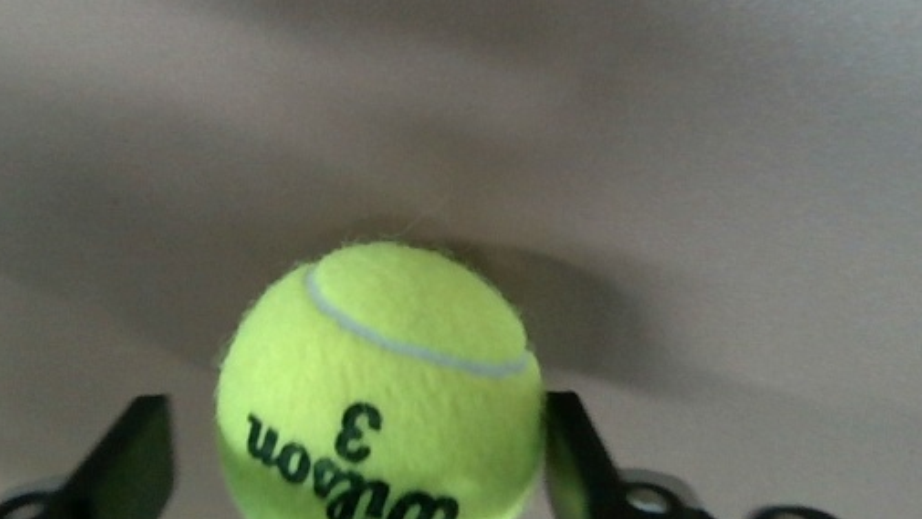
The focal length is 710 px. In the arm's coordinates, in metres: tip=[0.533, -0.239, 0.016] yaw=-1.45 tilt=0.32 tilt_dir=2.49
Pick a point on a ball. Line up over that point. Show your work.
Ball: at (382, 399)
Going straight down, the gripper lands at: (357, 421)
Offset right in the picture ≈ 0.015 m
Offset up in the picture ≈ 0.034 m
Picture right, in the arm's axes = (cos(yaw), sin(yaw)) = (cos(-1.45), sin(-1.45)) = (0.121, -0.993)
Picture up, in the arm's axes = (-sin(yaw), cos(yaw)) = (0.993, 0.121)
Move = offset right × picture right + offset up × picture up = 0.015 × (0.121, -0.993) + 0.034 × (0.993, 0.121) = (0.036, -0.011) m
Target = tip + move = (0.533, -0.239) + (0.036, -0.011) = (0.569, -0.250) m
Length of the move = √(0.036² + (-0.011)²) = 0.038 m
Already lined up (within 0.02 m)? 0.038 ≥ 0.02, so no
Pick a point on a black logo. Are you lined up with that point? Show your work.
Black logo: at (353, 497)
Going straight down, the gripper lands at: (357, 421)
Offset right in the picture ≈ 0.012 m
Offset up in the picture ≈ 0.020 m, after correcting for the viewing angle (in raw pixels, the point is below the landing spot)
Picture right, in the arm's axes = (cos(yaw), sin(yaw)) = (cos(-1.45), sin(-1.45)) = (0.121, -0.993)
Picture up, in the arm's axes = (-sin(yaw), cos(yaw)) = (0.993, 0.121)
Move = offset right × picture right + offset up × picture up = 0.012 × (0.121, -0.993) + 0.020 × (0.993, 0.121) = (0.021, -0.009) m
Target = tip + move = (0.533, -0.239) + (0.021, -0.009) = (0.554, -0.248) m
Length of the move = √(0.021² + (-0.009)²) = 0.023 m
Lined up (within 0.02 m)? 0.023 ≥ 0.02, so no
